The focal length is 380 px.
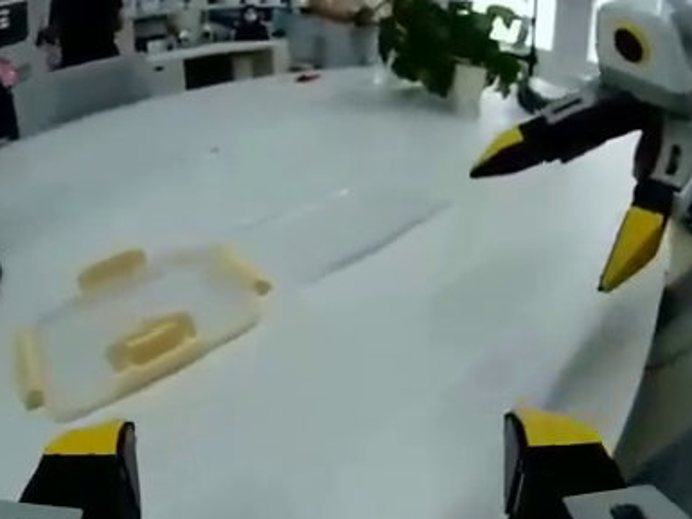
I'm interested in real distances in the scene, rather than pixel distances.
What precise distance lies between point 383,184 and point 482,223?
0.133 m

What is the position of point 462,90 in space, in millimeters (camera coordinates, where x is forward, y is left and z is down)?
(750, -261, -365)

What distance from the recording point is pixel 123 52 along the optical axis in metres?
2.140

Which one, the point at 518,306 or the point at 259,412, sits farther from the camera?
the point at 518,306

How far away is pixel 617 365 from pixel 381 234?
0.244m

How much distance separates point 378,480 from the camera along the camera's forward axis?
6.82 inches

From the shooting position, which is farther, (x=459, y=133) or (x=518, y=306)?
(x=459, y=133)

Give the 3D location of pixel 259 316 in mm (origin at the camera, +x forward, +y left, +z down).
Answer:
(265, 61, 41)

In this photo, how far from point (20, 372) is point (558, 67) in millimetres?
6011

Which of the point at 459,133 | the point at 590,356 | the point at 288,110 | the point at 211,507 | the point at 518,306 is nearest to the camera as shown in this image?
the point at 211,507

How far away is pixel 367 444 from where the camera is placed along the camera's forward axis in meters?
0.191

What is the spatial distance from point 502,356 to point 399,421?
0.296ft

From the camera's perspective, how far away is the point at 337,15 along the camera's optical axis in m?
1.348

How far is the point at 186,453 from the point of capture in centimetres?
17.6

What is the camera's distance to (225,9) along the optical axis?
12.658 ft

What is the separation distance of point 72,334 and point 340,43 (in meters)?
1.587

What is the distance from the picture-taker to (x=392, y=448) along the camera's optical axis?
18.9 centimetres

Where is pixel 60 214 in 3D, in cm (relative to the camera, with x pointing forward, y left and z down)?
(37.8, 35.6, -5.3)

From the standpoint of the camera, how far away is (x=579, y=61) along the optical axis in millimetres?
4094

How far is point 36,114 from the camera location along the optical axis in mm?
731

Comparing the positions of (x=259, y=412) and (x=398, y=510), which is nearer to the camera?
(x=398, y=510)

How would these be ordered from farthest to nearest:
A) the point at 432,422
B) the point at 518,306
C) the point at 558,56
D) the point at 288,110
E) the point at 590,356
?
the point at 558,56, the point at 288,110, the point at 518,306, the point at 590,356, the point at 432,422

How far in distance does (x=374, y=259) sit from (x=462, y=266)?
0.079 meters
